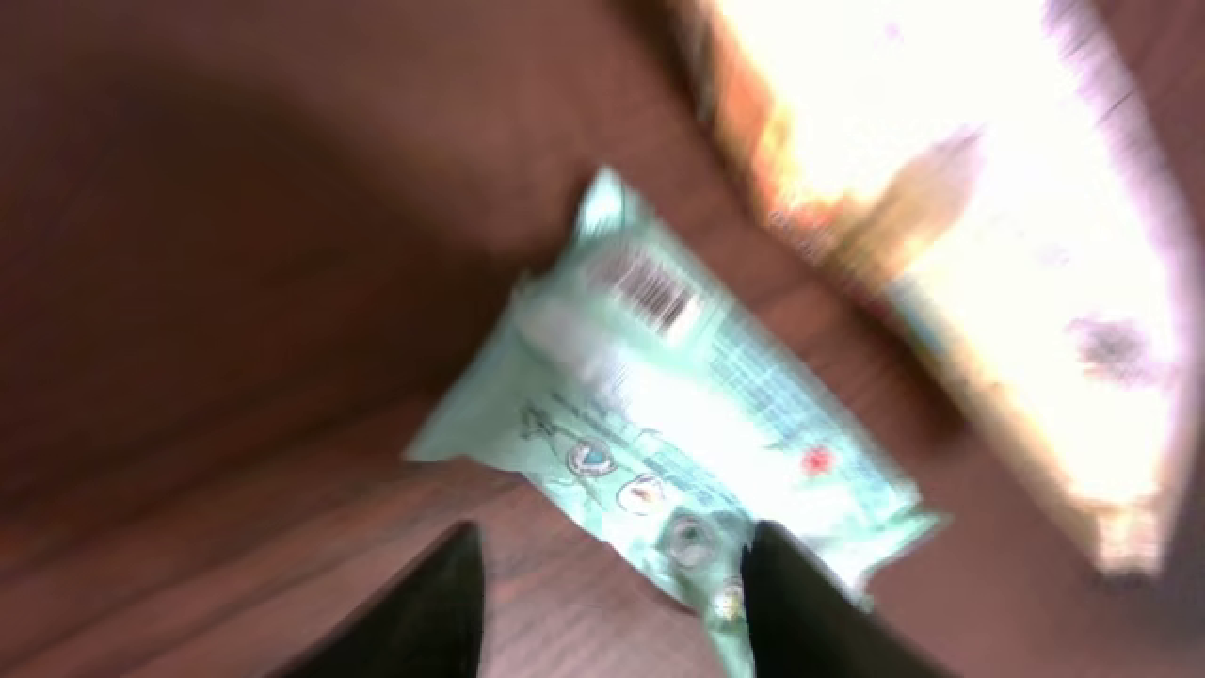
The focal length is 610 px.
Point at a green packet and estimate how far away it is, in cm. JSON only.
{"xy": [629, 396], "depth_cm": 13.7}
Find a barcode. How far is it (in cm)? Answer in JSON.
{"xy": [650, 289], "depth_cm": 14.8}
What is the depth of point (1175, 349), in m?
0.169
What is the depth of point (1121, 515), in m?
0.146
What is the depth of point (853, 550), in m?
0.151
